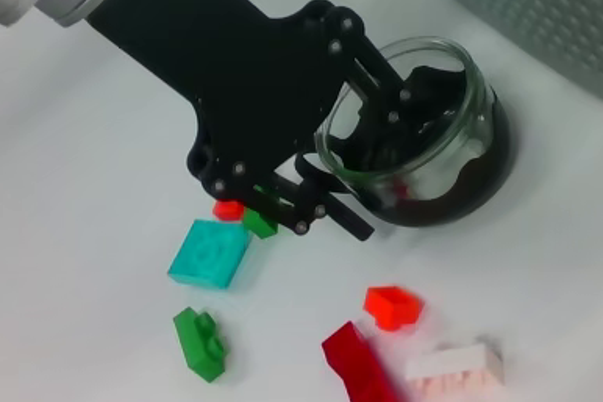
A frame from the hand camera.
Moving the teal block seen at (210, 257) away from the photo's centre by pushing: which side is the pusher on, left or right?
Right.
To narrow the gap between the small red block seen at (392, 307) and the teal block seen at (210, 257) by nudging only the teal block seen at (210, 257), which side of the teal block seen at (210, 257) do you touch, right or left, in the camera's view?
Left.
